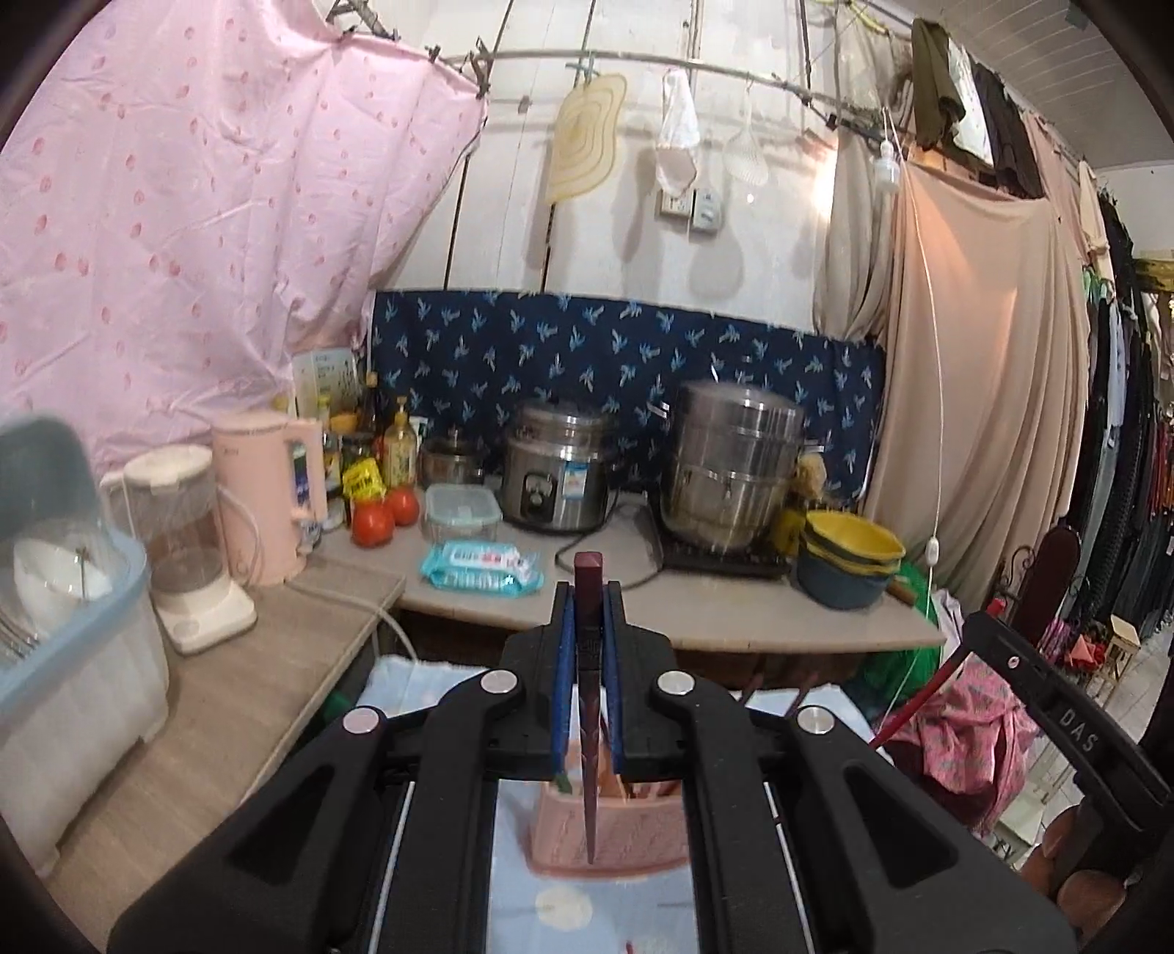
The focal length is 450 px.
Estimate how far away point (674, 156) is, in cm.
85.0
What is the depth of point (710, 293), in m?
1.179
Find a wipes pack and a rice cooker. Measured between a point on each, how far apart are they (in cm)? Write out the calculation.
Wipes pack: pixel (481, 567), depth: about 71.2 cm
Rice cooker: pixel (558, 470), depth: about 90.8 cm
Gap in the image plane: about 19.7 cm
Depth gap = 90.8 - 71.2 = 19.6 cm
Straight-line distance = sqrt(gap in the image plane^2 + depth gap^2) = sqrt(19.7^2 + 19.6^2) = 27.8 cm
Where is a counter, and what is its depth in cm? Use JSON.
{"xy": [720, 617], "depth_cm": 73.6}
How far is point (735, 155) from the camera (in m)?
0.877
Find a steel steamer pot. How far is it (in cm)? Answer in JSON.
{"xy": [734, 470], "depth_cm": 81.9}
